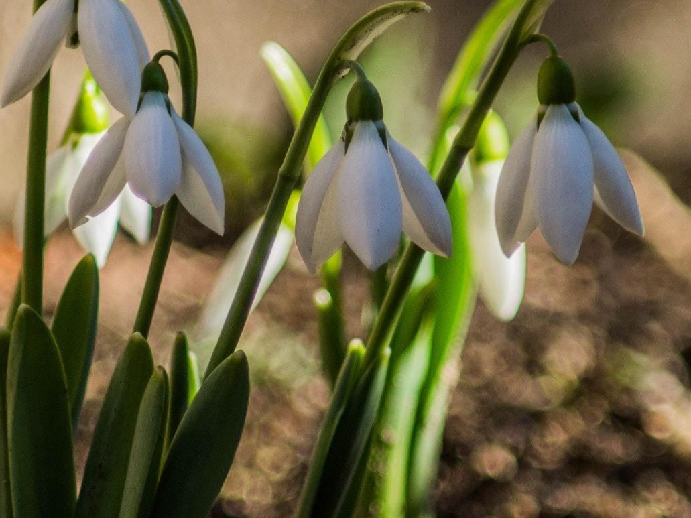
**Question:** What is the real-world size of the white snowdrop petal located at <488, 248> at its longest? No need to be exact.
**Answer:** I'd say 24 mm.

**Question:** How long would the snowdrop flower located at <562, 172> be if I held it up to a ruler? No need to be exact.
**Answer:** 25 mm, roughly.

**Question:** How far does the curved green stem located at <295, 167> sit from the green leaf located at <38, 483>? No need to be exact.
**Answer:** approx 54 mm

